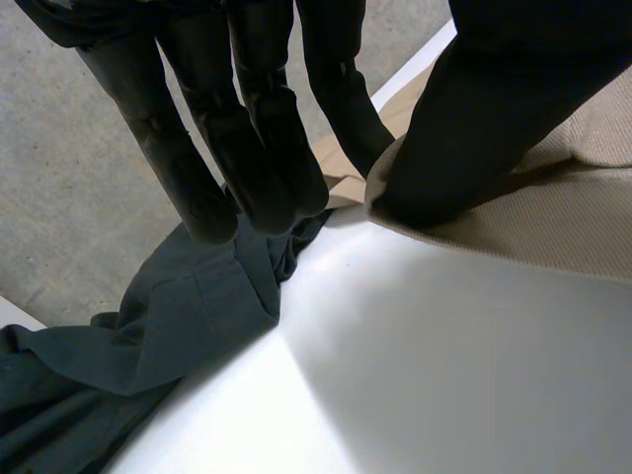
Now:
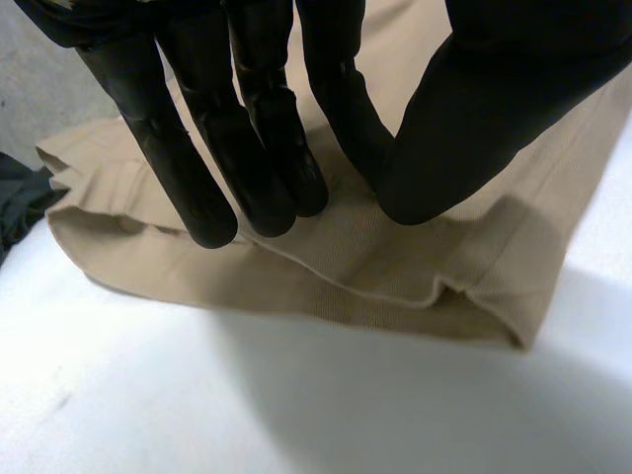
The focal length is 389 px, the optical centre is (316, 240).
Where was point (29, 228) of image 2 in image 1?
[294, 260]
